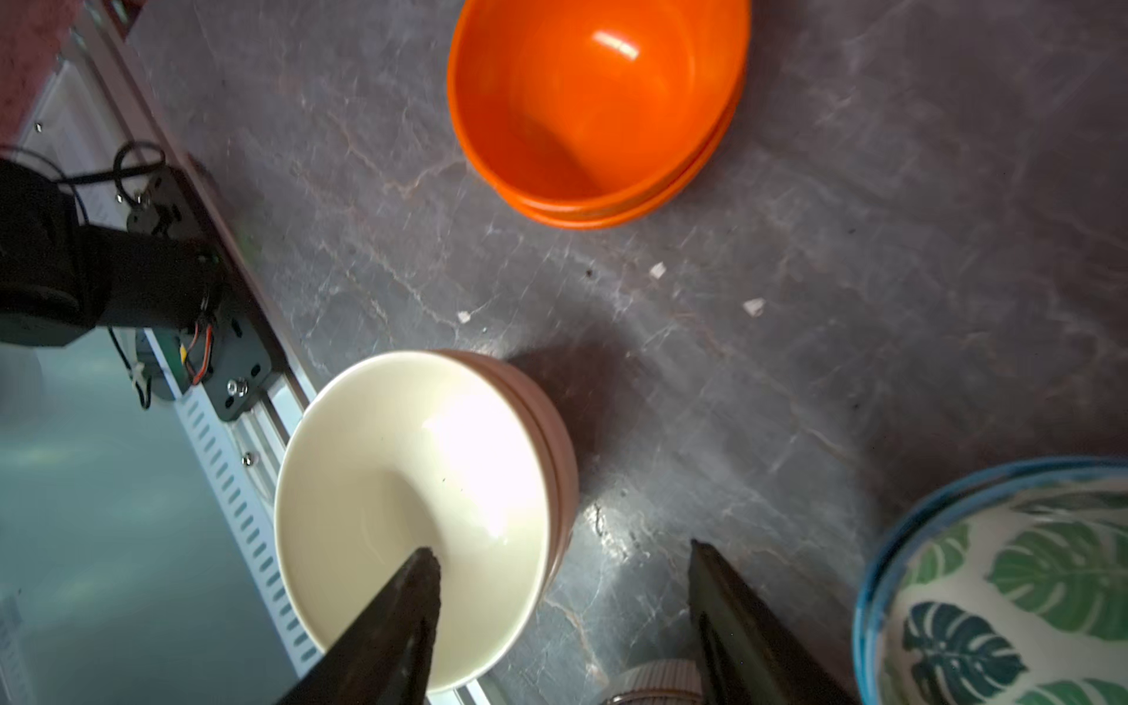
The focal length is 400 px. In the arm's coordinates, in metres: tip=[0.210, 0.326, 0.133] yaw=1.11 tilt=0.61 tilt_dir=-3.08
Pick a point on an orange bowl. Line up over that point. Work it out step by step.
Orange bowl: at (589, 89)
Going straight down, the gripper lands at: (633, 463)
Error right in the picture ≈ -0.015 m
Error up in the picture ≈ 0.170 m
Picture right, in the arm's axes = (cos(yaw), sin(yaw)) = (cos(1.11), sin(1.11)) = (0.445, 0.896)
Picture up, in the arm's axes = (-sin(yaw), cos(yaw)) = (-0.896, 0.445)
Move = error right × picture right + error up × picture up = -0.015 × (0.445, 0.896) + 0.170 × (-0.896, 0.445) = (-0.159, 0.062) m
Goal = tip + move = (0.210, 0.326) + (-0.159, 0.062) = (0.051, 0.388) m
Distance to move = √((-0.159)² + 0.062²) = 0.171 m
Lined up to begin with (within 0.02 m)? 0.171 ≥ 0.02, so no
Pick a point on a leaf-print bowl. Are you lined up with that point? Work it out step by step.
Leaf-print bowl: at (993, 613)
Going straight down, the gripper lands at: (633, 463)
Error right in the picture ≈ 0.133 m
Error up in the picture ≈ -0.037 m
Picture right, in the arm's axes = (cos(yaw), sin(yaw)) = (cos(1.11), sin(1.11)) = (0.445, 0.896)
Picture up, in the arm's axes = (-sin(yaw), cos(yaw)) = (-0.896, 0.445)
Move = error right × picture right + error up × picture up = 0.133 × (0.445, 0.896) + (-0.037) × (-0.896, 0.445) = (0.092, 0.103) m
Goal = tip + move = (0.210, 0.326) + (0.092, 0.103) = (0.302, 0.429) m
Distance to move = √(0.092² + 0.103²) = 0.138 m
Lined up (within 0.02 m)? 0.138 ≥ 0.02, so no
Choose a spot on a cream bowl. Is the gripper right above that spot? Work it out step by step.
Cream bowl: at (413, 463)
Going straight down, the gripper lands at: (633, 463)
Error right in the picture ≈ -0.099 m
Error up in the picture ≈ 0.002 m
Picture right, in the arm's axes = (cos(yaw), sin(yaw)) = (cos(1.11), sin(1.11)) = (0.445, 0.896)
Picture up, in the arm's axes = (-sin(yaw), cos(yaw)) = (-0.896, 0.445)
Move = error right × picture right + error up × picture up = -0.099 × (0.445, 0.896) + 0.002 × (-0.896, 0.445) = (-0.046, -0.088) m
Goal = tip + move = (0.210, 0.326) + (-0.046, -0.088) = (0.164, 0.238) m
Distance to move = √((-0.046)² + (-0.088)²) = 0.099 m
Lined up (within 0.02 m)? 0.099 ≥ 0.02, so no
